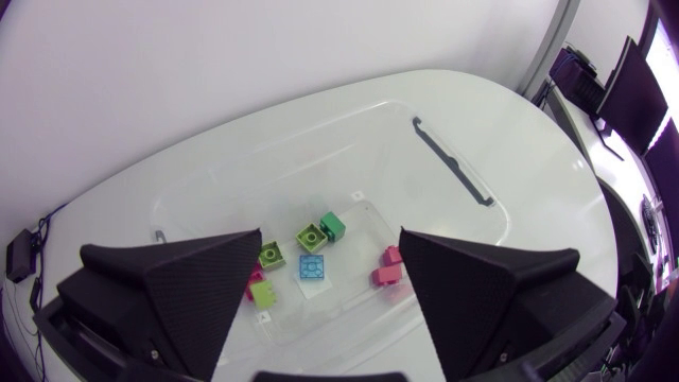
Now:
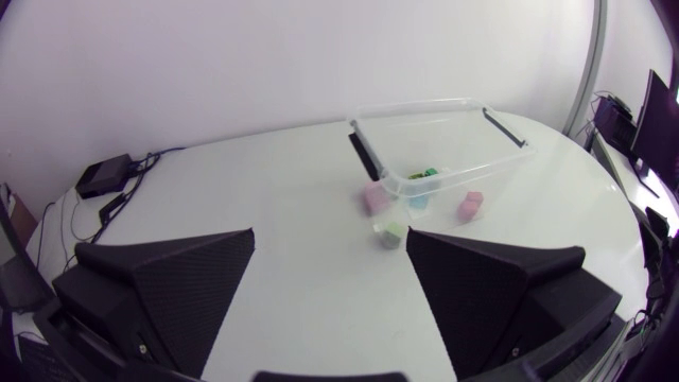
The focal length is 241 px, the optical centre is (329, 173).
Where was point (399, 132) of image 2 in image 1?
[254, 194]
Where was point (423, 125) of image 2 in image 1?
[299, 170]
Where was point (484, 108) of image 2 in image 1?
[415, 119]
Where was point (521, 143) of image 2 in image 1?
[486, 202]
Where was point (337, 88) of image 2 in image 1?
[194, 88]
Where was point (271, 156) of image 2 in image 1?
[133, 208]
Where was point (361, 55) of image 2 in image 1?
[215, 34]
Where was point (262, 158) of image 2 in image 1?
[125, 213]
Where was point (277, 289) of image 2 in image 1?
out of view
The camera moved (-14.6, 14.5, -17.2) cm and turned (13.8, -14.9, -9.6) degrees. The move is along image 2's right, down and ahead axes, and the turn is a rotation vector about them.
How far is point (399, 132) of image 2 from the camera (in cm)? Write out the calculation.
In image 1: (254, 194)
Lens distortion: small
With the camera's turn undone = (254, 194) rotated by (-13.8, 14.9, 9.6) degrees = (310, 245)
Disparity in y = 245 - 132 = 113 px
Pixels from centre = 245 - 173 = 72 px
Depth = (focal length × move down - pixels from centre × move ahead) / disparity = (241 × 14.5 - 72 × (-17.2)) / 113 = (3494.5 - (-1238.4)) / 113 = 4732.9 / 113 = 41.9 cm
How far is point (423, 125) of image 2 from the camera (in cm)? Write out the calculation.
In image 1: (299, 170)
Lens distortion: too large to triangulate
Depth by eye ≈ 41.4 cm
